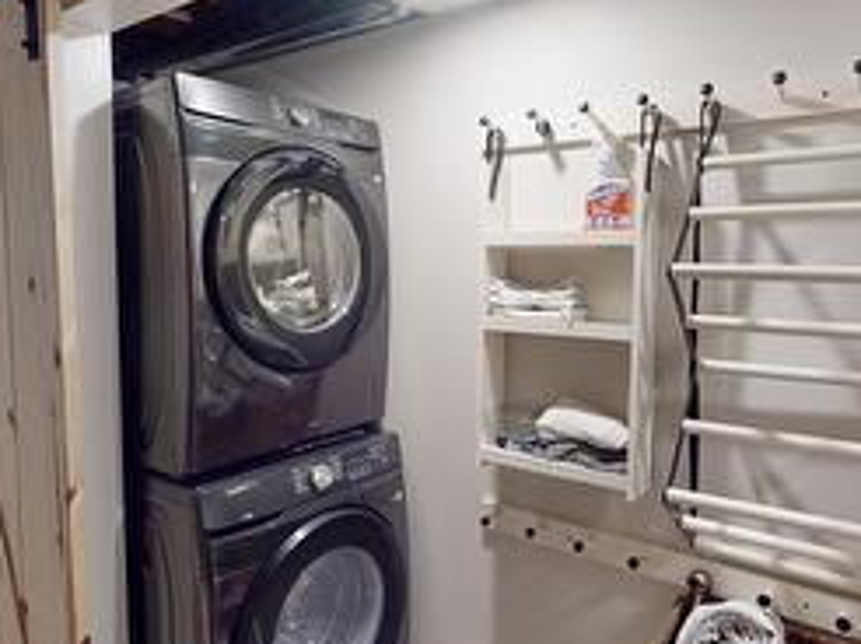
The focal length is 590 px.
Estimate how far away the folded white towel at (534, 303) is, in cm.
140.3
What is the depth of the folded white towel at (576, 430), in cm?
132.8
